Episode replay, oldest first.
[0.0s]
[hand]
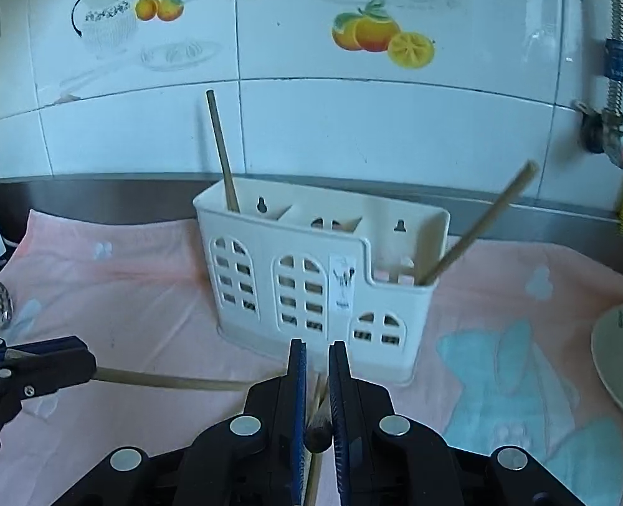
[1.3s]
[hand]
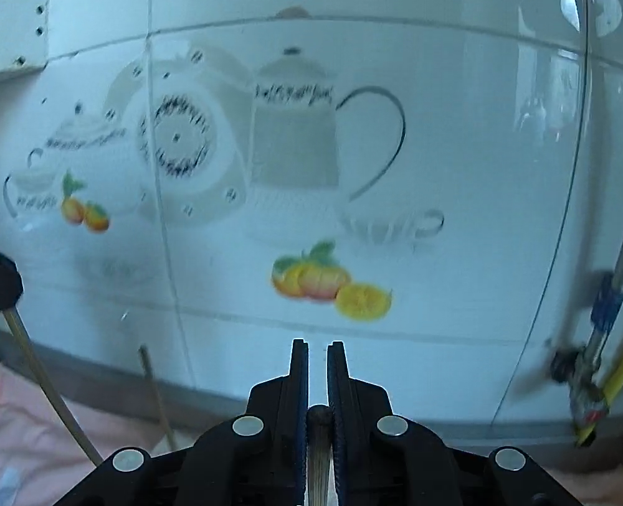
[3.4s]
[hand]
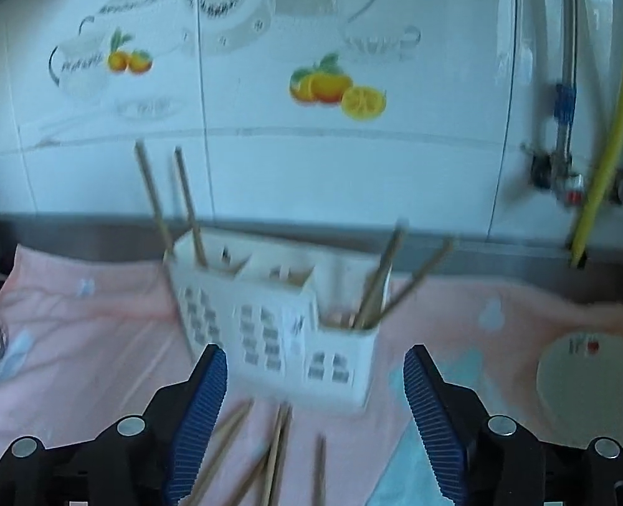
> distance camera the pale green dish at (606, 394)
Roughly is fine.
approx. 0.31 m
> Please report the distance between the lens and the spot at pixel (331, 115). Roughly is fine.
approx. 0.38 m
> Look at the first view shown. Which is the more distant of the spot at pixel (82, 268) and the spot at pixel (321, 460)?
the spot at pixel (82, 268)
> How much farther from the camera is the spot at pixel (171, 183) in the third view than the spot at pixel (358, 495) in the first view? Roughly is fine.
0.38 m
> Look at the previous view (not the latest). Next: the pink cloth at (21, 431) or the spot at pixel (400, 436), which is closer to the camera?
the spot at pixel (400, 436)
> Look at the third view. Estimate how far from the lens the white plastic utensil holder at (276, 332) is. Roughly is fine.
approx. 0.31 m
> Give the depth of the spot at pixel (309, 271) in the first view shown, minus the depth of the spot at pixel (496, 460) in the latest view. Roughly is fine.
0.21 m
